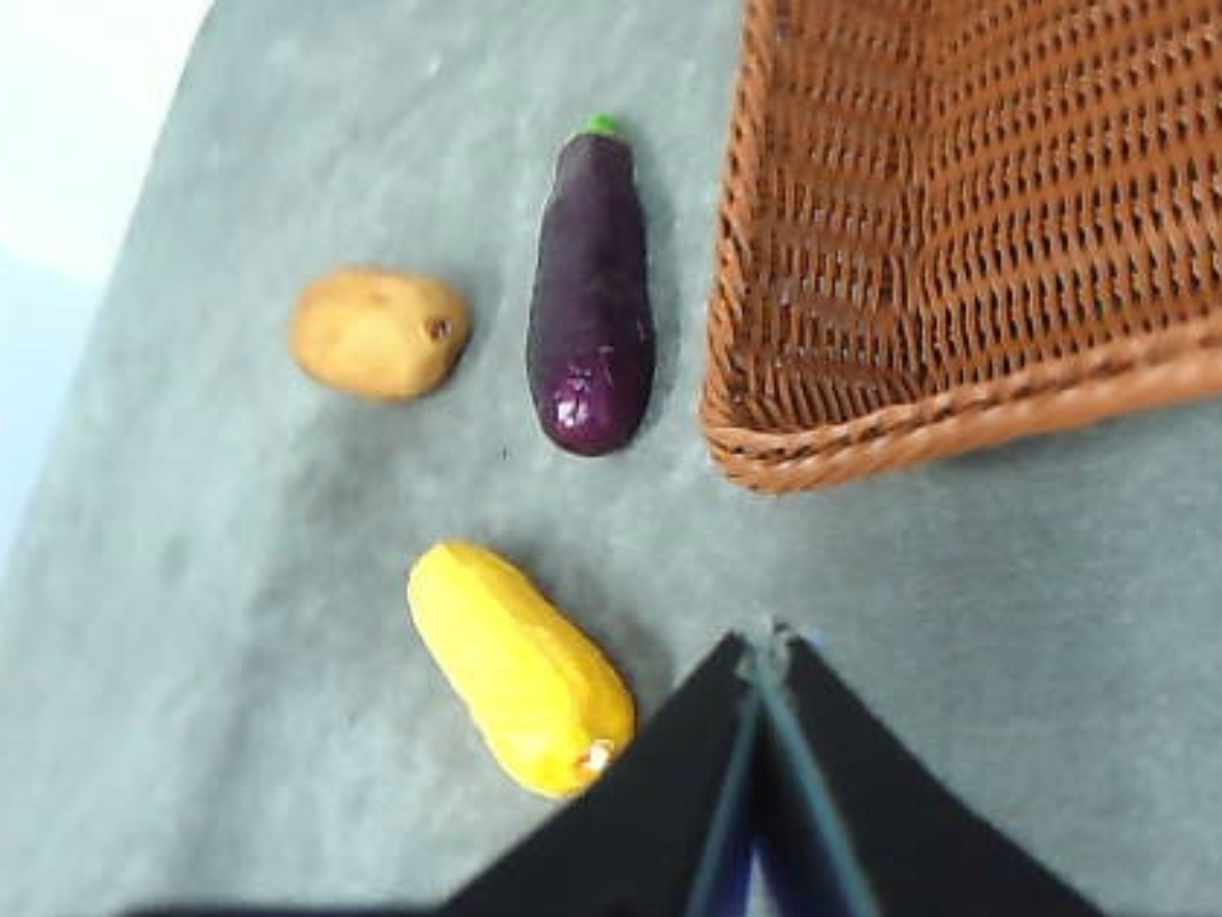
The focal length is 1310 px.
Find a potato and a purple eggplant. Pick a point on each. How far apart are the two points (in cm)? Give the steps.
Potato: pixel (382, 333), depth ≈ 53.5 cm
Purple eggplant: pixel (589, 318), depth ≈ 45.3 cm
Offset across the image ≈ 9.6 cm
Depth offset = 53.5 - 45.3 = 8.2 cm
Straight-line distance = √(offset across the image² + depth offset²) = √(9.6² + 8.2²) = 12.6 cm
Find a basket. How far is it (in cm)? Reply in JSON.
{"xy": [1107, 135], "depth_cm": 35.1}
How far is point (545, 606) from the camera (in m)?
0.439
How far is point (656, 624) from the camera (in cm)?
41.9
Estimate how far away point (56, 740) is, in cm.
69.8
